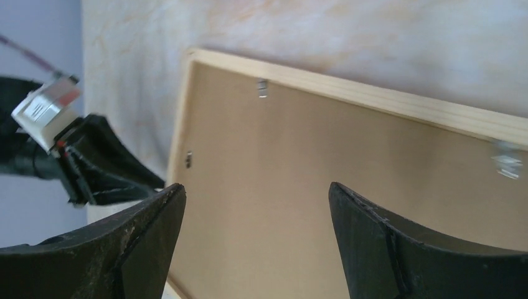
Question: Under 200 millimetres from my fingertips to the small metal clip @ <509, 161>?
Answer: yes

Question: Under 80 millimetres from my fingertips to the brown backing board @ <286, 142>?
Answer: no

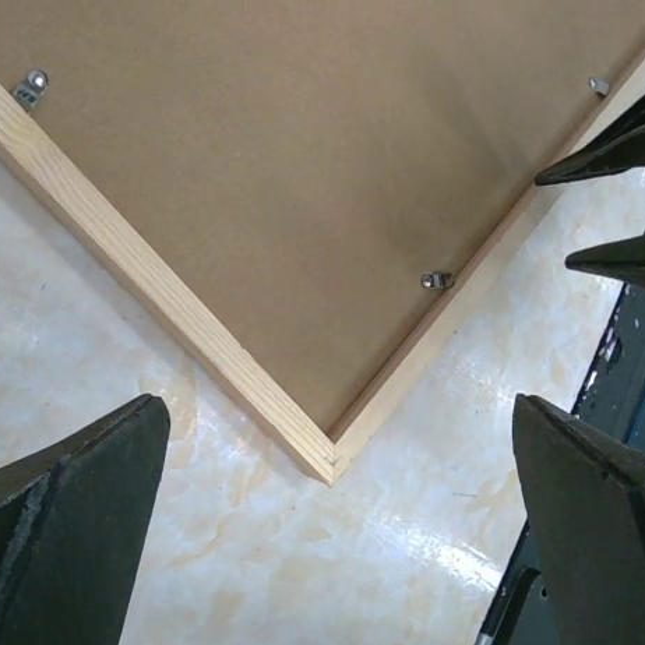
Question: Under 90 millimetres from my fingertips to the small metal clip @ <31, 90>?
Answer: no

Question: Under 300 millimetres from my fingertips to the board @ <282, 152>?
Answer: yes

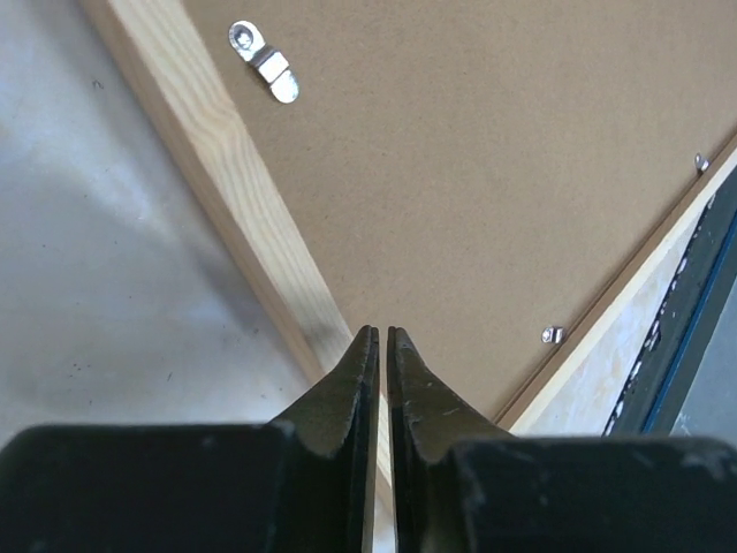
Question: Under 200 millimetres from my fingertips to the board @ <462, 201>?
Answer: yes

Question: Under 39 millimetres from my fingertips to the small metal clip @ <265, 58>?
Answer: no

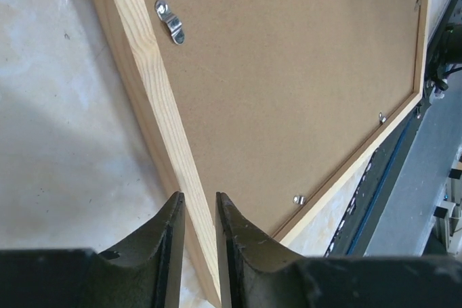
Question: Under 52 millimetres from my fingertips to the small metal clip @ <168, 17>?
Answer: no

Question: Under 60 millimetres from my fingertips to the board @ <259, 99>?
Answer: no

